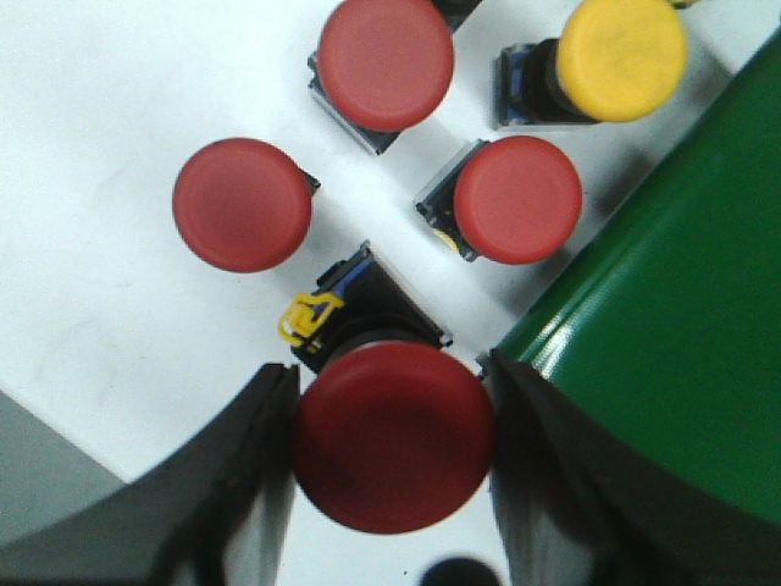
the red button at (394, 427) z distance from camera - 11 centimetres
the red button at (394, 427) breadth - 4 centimetres
